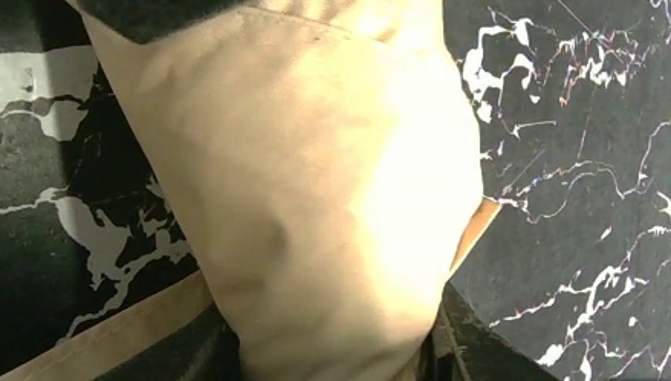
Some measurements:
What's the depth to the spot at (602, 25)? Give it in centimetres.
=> About 26.4 centimetres
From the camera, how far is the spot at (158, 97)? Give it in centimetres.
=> About 10.4 centimetres
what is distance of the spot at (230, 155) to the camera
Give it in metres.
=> About 0.099 metres
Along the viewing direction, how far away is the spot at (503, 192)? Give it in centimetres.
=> About 22.6 centimetres
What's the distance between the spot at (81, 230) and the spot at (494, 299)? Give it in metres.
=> About 0.147 metres
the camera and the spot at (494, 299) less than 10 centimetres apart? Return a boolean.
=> False
